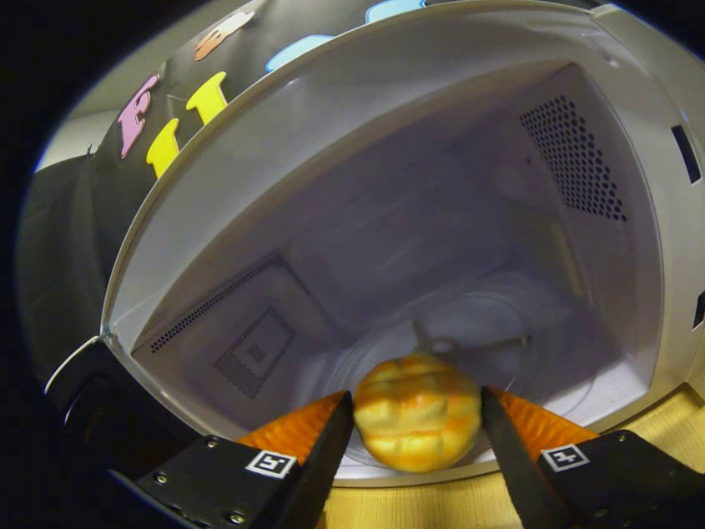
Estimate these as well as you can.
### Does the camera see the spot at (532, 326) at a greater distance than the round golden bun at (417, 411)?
yep

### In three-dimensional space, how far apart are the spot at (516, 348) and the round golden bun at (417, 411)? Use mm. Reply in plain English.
They're about 115 millimetres apart.

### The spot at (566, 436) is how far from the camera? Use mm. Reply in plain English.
Its depth is about 57 millimetres.

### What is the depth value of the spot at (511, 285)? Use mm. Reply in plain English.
It's about 232 millimetres away.

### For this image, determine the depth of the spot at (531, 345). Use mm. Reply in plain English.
Roughly 160 millimetres from the viewpoint.

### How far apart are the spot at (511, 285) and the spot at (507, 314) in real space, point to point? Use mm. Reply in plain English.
Around 45 millimetres, point to point.

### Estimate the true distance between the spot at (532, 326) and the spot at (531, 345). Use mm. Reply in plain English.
The distance is about 21 millimetres.

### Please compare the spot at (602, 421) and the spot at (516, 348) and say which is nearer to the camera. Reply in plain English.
The spot at (602, 421) is closest.

